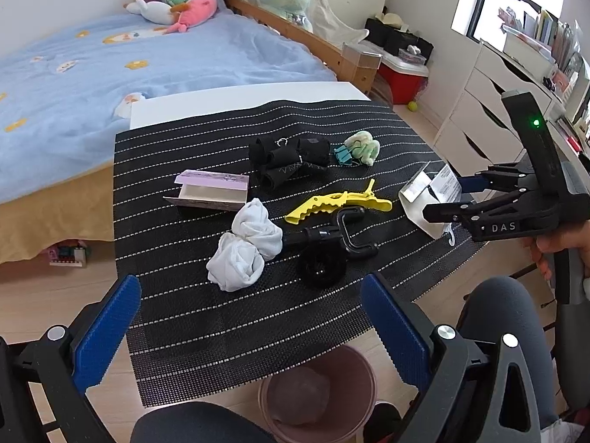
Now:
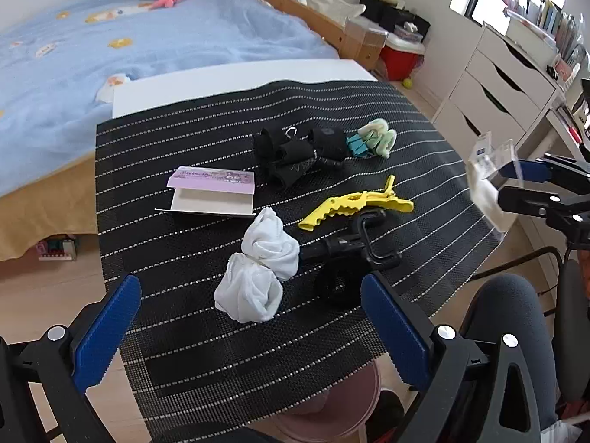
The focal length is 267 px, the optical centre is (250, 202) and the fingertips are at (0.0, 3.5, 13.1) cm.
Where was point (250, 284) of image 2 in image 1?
[235, 253]
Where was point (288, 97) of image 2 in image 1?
[284, 114]
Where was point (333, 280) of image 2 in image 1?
[313, 262]
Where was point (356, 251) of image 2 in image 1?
[335, 240]
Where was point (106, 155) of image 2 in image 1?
[123, 159]
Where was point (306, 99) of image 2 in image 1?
[300, 117]
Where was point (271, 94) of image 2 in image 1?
[269, 112]
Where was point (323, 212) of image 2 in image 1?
[307, 207]
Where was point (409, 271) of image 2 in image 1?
[387, 262]
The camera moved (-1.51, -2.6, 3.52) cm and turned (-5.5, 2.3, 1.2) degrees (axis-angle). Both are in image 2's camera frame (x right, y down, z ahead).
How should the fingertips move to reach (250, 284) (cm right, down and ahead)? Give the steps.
Match in image 1: (235, 253)
Lens distortion: small
Corrected for the turn = (235, 253) rotated by (5.5, -2.3, -1.2) degrees = (225, 227)
Shift in y = 227 − 284 = -57 px
Pixels from centre = 227 − 202 = 25 px
Depth = (focal length × move down − pixels from centre × move ahead) ÷ shift = (267 × (-2.6) − 25 × 3.52) ÷ (-57) = (-694.2 − 88) ÷ (-57) = -782.2 ÷ (-57) = 13.7 cm
Right of the camera = (x − centre x) × depth ÷ focal length = (250 − 250) × 13.7 ÷ 267 = 0.0 cm
Down from the camera = (y − centre y) × depth ÷ focal length = (284 − 202) × 13.7 ÷ 267 = 4.2 cm
From the fingertips = (right, down, depth) − fingertips = (0.0, 4.2, 13.7) − (0.0, 3.5, 13.1) = (0.0, 0.7, 0.6) cm
Between the fingers? yes
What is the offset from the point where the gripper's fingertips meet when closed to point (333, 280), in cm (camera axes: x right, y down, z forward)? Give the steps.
Match in image 1: (313, 262)
Lens distortion: small
Corrected for the turn = (313, 262) rotated by (5.5, -2.3, -1.2) degrees = (302, 234)
Shift in y = 234 − 280 = -46 px
Pixels from centre = 234 − 202 = 32 px
Depth = (focal length × move down − pixels from centre × move ahead) ÷ shift = (267 × (-2.6) − 32 × 3.52) ÷ (-46) = (-694.2 − 112.64) ÷ (-46) = -806.84 ÷ (-46) = 17.5 cm
Right of the camera ≈ 5.8 cm
Down from the camera ≈ 5.5 cm
From the fingertips = (right, down, depth) − fingertips = (5.8, 5.5, 17.5) − (0.0, 3.5, 13.1) = (5.8, 2.0, 4.4) cm
Between the fingers? no
